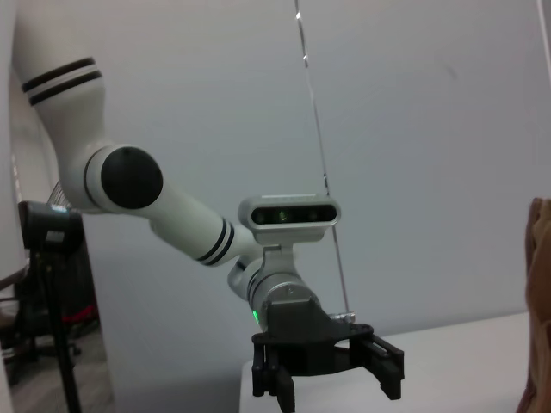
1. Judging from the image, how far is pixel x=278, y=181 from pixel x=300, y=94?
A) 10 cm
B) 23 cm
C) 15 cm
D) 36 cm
C) 15 cm
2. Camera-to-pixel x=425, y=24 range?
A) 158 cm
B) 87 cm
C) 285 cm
B) 87 cm
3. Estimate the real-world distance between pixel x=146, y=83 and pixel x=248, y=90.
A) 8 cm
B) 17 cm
B) 17 cm
